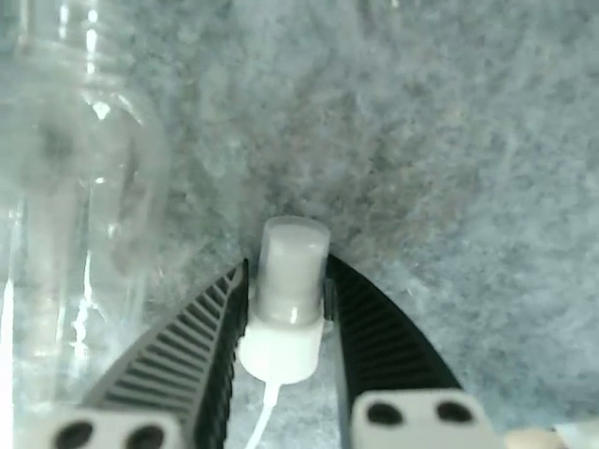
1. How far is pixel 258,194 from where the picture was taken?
about 0.116 meters
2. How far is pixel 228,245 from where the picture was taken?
about 0.123 meters
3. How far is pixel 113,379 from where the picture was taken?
about 0.087 meters
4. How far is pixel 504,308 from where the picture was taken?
about 0.137 meters
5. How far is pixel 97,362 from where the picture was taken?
about 0.142 meters
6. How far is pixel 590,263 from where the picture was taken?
about 0.130 meters
